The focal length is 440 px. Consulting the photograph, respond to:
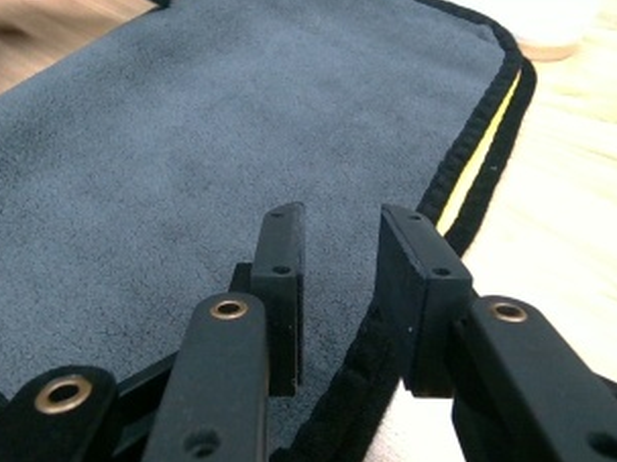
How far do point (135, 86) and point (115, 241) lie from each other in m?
0.085

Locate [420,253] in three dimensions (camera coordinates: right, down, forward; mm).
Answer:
(21, 4, 83)

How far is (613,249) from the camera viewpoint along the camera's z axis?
175 millimetres

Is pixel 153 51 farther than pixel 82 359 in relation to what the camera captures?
Yes

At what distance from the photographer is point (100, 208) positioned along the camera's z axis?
0.162m

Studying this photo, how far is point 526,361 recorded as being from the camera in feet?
0.193

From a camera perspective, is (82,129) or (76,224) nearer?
(76,224)

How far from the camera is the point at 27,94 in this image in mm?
186

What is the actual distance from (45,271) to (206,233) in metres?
0.053

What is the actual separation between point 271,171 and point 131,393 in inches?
5.06

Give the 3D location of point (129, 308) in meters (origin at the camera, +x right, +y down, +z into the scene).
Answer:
(-0.056, 0.024, 0.138)

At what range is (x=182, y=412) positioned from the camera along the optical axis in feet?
0.166

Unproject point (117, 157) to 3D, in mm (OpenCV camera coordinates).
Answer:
(-77, -30, 177)

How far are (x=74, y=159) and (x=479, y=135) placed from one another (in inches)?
6.82

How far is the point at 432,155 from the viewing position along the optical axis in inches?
7.61

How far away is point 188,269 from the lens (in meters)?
0.150

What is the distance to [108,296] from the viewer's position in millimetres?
140

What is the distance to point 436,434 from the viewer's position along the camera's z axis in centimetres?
12.5

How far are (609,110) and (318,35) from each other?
16.2 centimetres

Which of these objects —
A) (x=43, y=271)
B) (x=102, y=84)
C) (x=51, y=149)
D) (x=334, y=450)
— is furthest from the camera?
(x=102, y=84)

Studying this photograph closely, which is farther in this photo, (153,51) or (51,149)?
(153,51)

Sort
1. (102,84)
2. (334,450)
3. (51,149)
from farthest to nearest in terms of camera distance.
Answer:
(102,84)
(51,149)
(334,450)

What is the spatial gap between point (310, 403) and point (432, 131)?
13.4 cm
